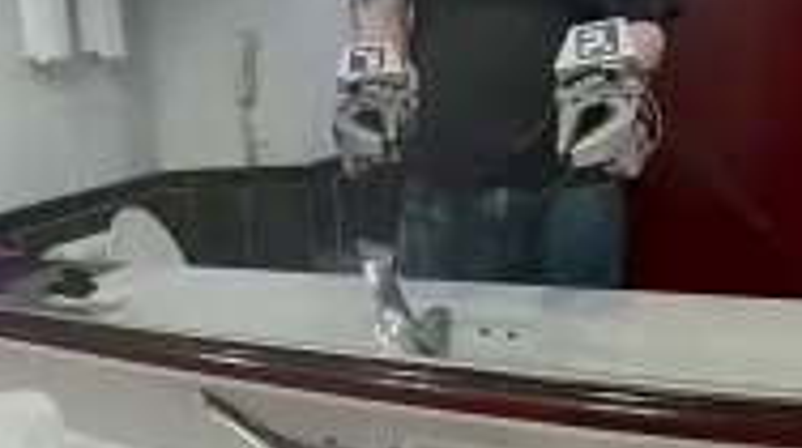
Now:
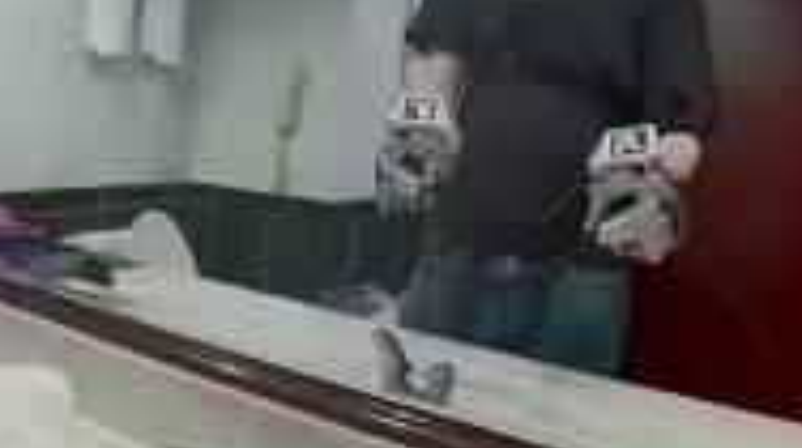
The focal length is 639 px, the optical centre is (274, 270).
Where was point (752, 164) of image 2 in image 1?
[721, 46]
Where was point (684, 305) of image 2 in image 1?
[678, 202]
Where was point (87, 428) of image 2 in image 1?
[84, 445]
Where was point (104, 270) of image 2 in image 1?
[86, 279]
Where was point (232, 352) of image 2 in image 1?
[218, 340]
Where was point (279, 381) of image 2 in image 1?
[270, 362]
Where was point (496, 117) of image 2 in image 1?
[451, 47]
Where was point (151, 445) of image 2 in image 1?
out of view
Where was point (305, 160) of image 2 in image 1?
[271, 127]
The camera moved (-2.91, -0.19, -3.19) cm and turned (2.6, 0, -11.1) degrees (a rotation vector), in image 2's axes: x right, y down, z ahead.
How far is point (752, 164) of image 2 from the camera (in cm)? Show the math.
Same point in image 1: (721, 46)
Lens distortion: too large to triangulate
Depth ≈ 133.0 cm
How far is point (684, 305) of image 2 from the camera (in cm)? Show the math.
Same point in image 1: (678, 202)
Lens distortion: too large to triangulate
Depth ≈ 145.2 cm
